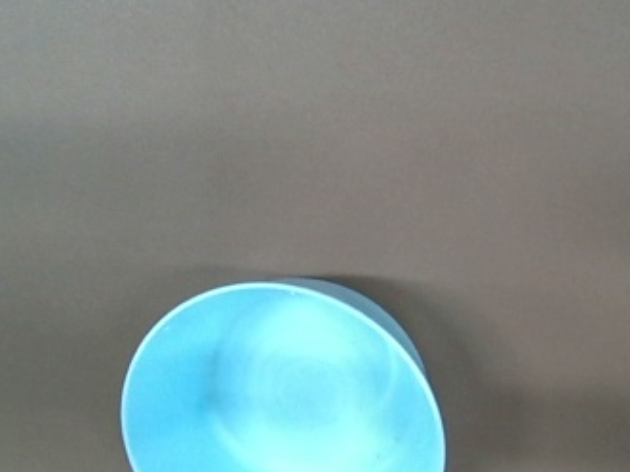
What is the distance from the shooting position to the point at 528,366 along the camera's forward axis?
274 millimetres

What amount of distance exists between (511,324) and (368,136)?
0.088m

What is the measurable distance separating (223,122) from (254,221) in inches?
1.51

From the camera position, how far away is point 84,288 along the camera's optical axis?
1.039 ft

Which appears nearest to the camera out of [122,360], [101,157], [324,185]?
[324,185]

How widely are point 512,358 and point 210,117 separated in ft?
0.479

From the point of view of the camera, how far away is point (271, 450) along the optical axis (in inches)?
12.17

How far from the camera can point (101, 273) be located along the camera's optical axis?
313 mm

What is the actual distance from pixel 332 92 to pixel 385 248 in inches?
2.35

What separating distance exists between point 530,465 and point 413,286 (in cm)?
8.8

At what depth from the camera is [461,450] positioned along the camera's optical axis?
0.289 meters

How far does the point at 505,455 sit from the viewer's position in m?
0.284

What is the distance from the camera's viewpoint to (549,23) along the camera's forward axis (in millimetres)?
245

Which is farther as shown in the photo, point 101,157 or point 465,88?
point 101,157

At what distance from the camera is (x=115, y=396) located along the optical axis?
1.069 ft

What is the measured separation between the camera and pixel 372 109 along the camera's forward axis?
10.53 inches

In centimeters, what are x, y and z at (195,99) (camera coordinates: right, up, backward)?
(-4.3, 5.0, -28.4)

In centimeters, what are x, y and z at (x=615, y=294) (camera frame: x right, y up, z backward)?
(11.0, -2.1, -25.9)

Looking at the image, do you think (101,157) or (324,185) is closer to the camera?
(324,185)

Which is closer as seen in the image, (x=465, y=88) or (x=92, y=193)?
(x=465, y=88)

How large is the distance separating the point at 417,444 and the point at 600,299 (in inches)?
3.47

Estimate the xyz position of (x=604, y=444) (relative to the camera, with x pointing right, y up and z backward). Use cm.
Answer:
(11.3, -8.2, -27.2)

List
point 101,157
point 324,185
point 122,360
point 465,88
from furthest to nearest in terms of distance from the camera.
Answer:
point 122,360
point 101,157
point 324,185
point 465,88
